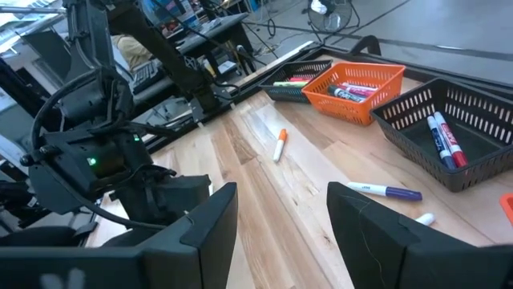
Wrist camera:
Of the two objects the orange basket at pixel (x=357, y=87) and the orange-capped marker at pixel (x=280, y=144), the farther one from the fingertips is the orange basket.
between the black basket at pixel (x=457, y=132) and the purple-capped marker at pixel (x=388, y=191), the one farther from the fingertips is the black basket.
